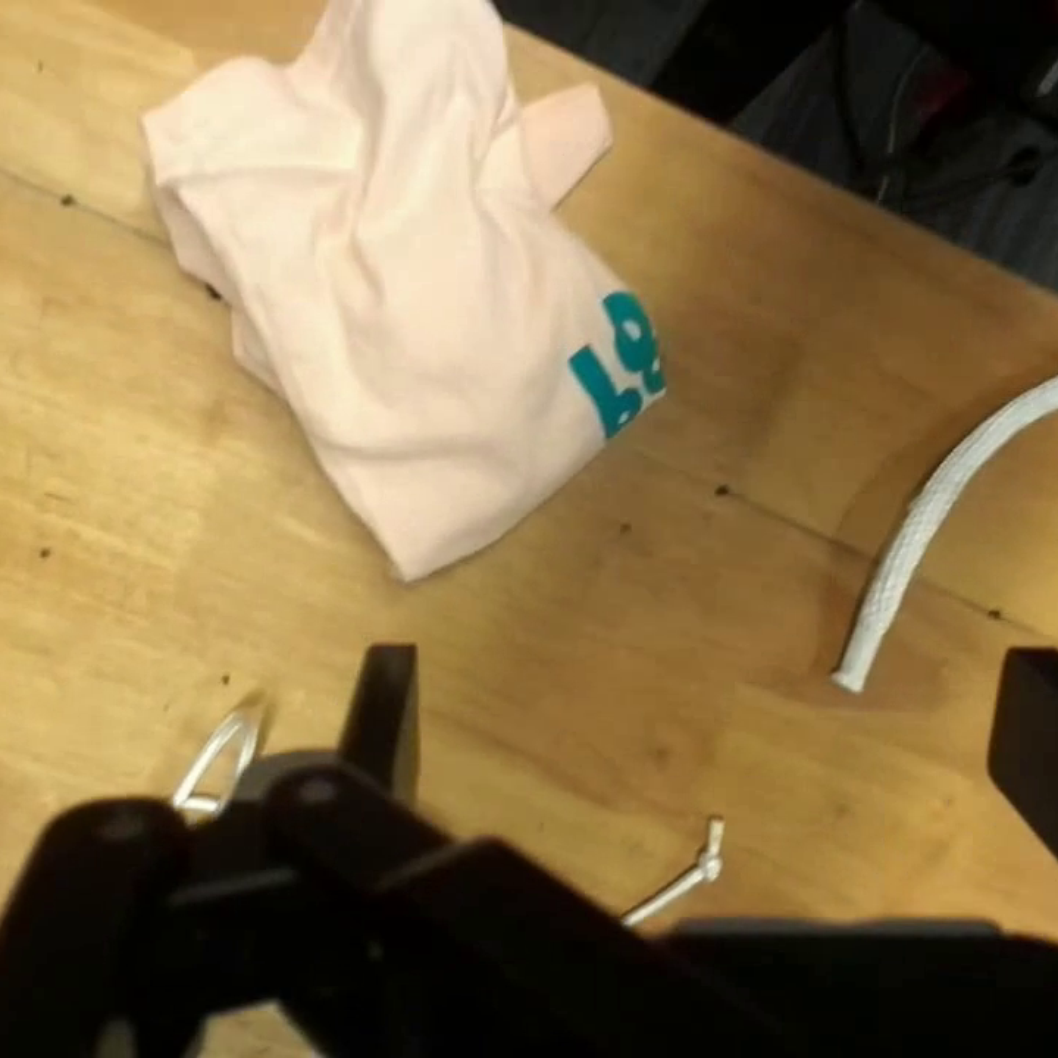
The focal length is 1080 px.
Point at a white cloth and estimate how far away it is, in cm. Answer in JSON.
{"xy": [362, 174], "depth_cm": 40.6}
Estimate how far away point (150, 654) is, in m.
0.467
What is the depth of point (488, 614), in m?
0.480
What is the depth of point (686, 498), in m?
0.484
